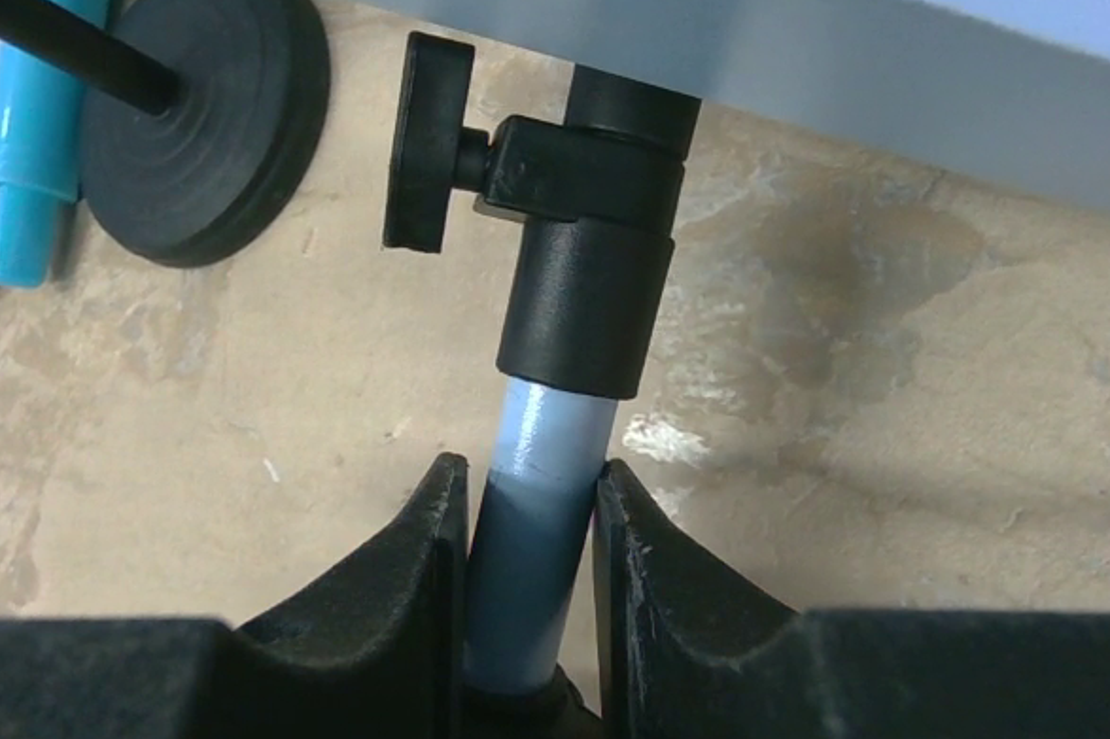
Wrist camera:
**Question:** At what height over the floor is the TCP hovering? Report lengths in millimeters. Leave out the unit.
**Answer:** 59

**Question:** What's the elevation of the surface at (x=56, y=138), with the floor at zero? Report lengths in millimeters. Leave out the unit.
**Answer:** 17

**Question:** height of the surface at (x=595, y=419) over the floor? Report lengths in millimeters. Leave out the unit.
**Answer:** 70

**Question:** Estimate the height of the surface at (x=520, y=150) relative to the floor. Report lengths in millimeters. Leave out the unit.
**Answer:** 91

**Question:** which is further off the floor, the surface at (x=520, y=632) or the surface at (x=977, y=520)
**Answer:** surface at (x=520, y=632)

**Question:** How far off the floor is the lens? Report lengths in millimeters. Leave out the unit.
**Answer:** 193

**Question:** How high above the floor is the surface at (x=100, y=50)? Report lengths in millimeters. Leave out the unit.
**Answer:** 47

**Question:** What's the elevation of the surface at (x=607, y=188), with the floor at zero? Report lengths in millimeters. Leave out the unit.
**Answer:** 82

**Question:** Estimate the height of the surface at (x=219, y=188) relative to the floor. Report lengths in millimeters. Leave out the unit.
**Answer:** 15

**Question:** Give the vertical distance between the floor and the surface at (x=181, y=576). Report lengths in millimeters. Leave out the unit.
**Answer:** 0

